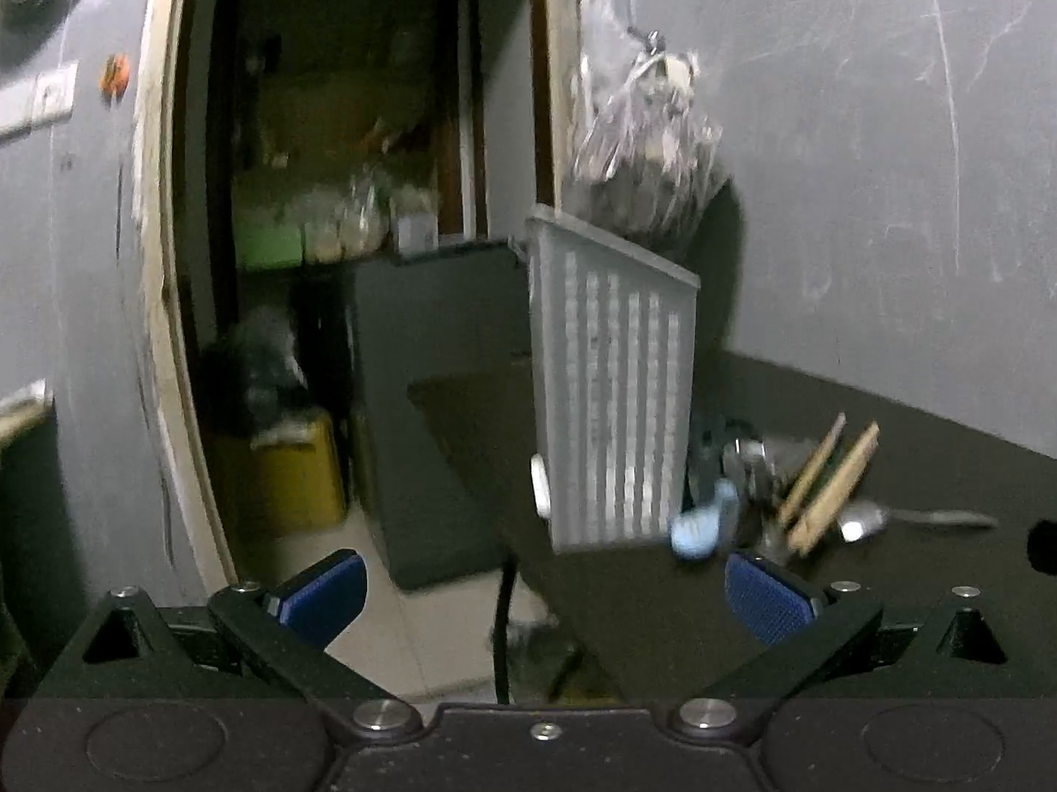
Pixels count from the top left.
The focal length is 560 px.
the white perforated utensil caddy span across: 3.1 inches
